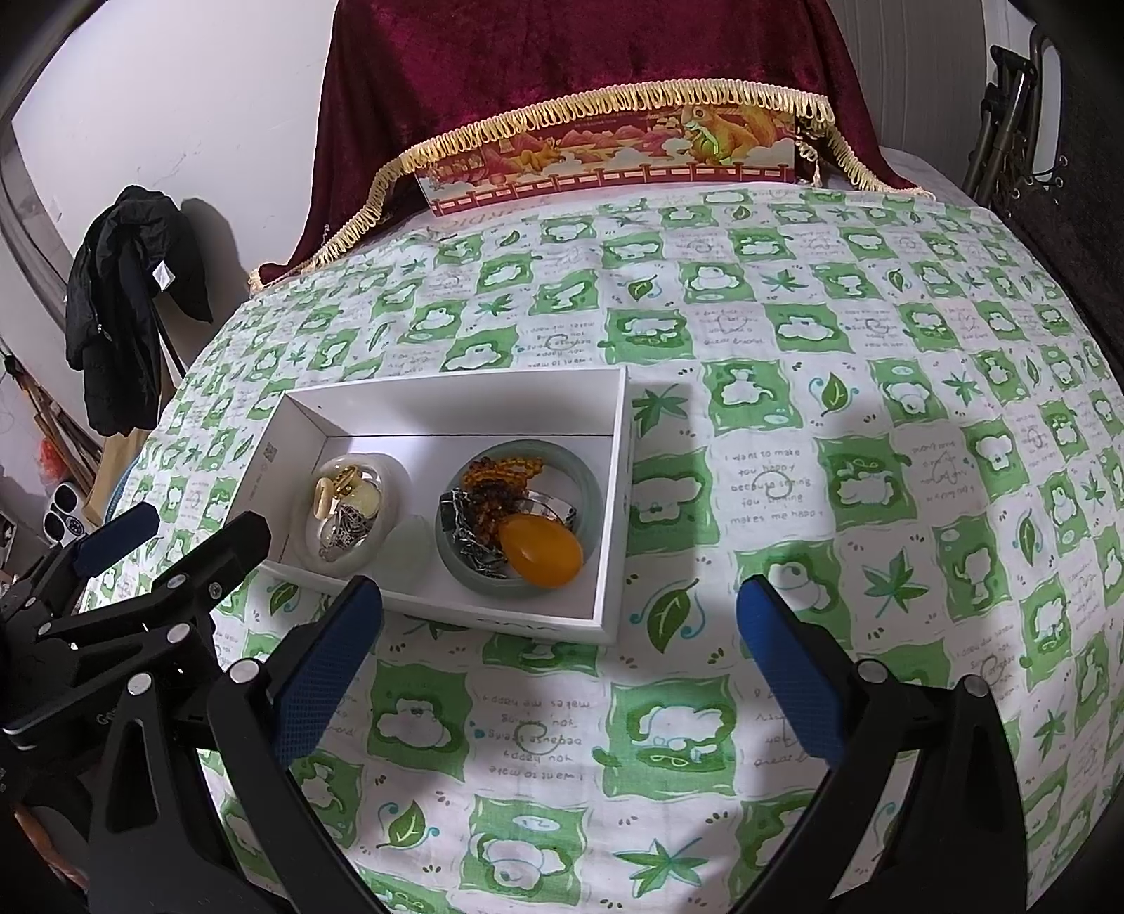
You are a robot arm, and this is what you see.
gripper opening for the amber-orange stone (mm): 34
the white box depth estimate (mm): 196
measured distance the white box at (449, 411) to the amber-orange stone at (539, 549) (mm): 83
viewer distance to the amber-orange stone (mm): 151
